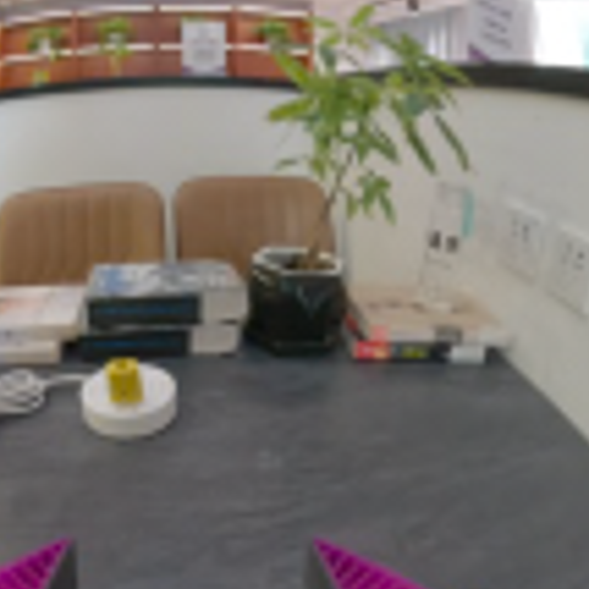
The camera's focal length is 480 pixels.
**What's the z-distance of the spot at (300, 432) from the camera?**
approximately 0.483 metres

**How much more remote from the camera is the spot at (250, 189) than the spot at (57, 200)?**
approximately 0.182 metres

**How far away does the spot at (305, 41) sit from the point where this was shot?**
approximately 4.607 metres

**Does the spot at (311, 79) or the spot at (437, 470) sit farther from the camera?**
the spot at (311, 79)

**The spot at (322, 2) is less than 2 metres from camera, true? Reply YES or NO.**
NO

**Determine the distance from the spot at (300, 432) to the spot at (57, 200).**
approximately 0.836 metres

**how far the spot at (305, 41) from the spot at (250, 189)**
approximately 4.204 metres

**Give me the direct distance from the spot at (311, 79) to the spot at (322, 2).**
approximately 4.728 metres

